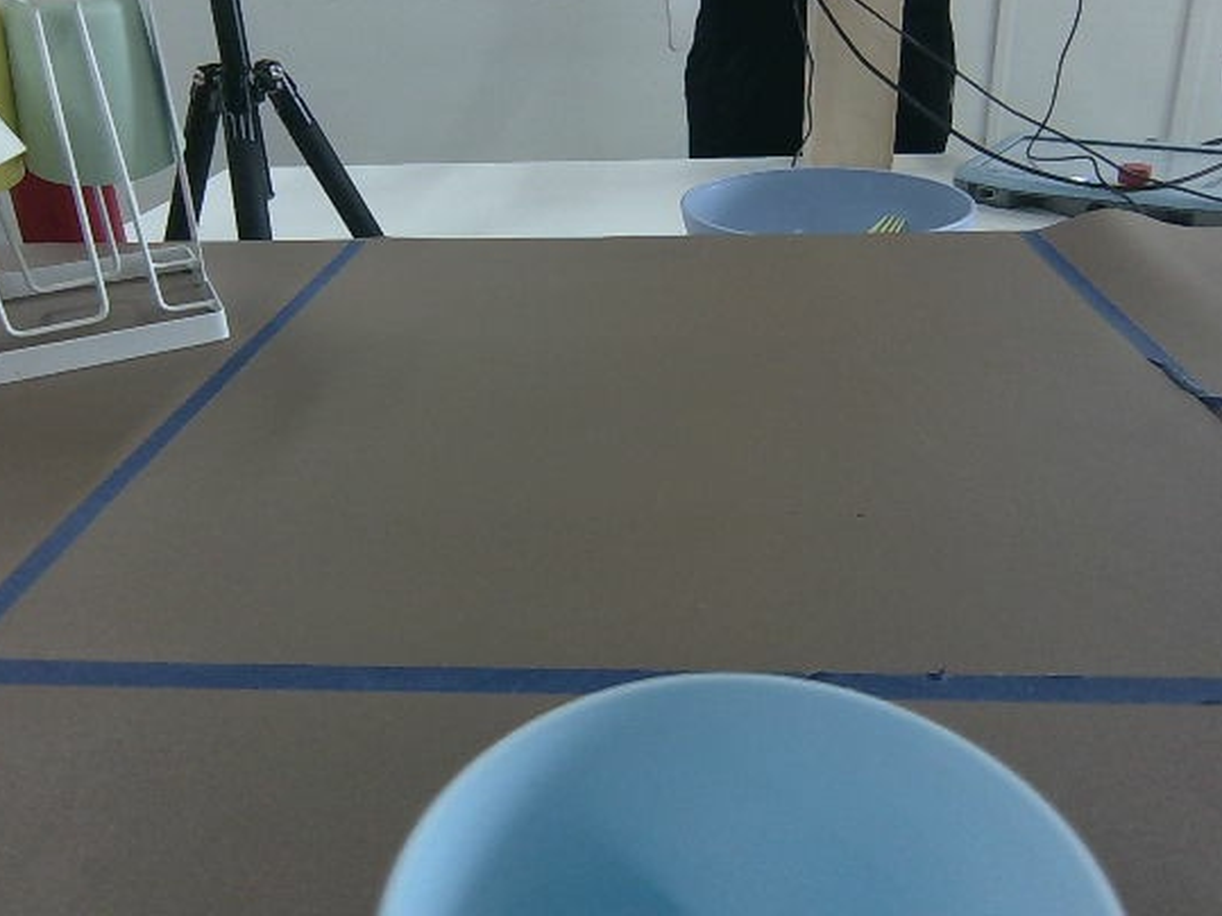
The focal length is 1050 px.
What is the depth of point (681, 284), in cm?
55.0
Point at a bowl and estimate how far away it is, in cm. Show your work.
Location: (790, 200)
Edge pixels: (683, 203), (968, 197)
Apparent size = √((968 − 683)² + (203 − 197)²) = 285 px
True size ≈ 19.6 cm
Distance from the camera = focal length × true size / apparent size = 1050 × 19.6 / 285 = 72.2 cm
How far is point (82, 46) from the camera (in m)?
0.466
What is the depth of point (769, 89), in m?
1.531
